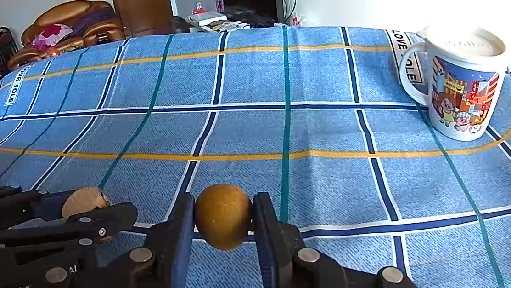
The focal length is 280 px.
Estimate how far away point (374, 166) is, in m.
0.20
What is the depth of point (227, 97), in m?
0.31
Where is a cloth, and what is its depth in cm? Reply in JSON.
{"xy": [309, 133], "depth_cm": 25.3}
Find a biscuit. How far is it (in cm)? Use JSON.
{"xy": [82, 200], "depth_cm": 16.7}
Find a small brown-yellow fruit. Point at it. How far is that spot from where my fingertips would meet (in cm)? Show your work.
Where the fingertips would meet: pixel (223, 206), depth ≈ 12.9 cm
Small brown-yellow fruit: pixel (224, 216), depth ≈ 10.8 cm
Forward = object depth - fingertip depth = 10.8 - 12.9 = -2.1 cm
Right of the fingertips ≈ 0.0 cm
Down from the fingertips ≈ -0.2 cm
Distance = sqrt(forward^2 + right^2 + down^2) = sqrt((-2.1)^2 + 0.0^2 + (-0.2)^2) = 2.1 cm
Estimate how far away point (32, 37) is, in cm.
298.4
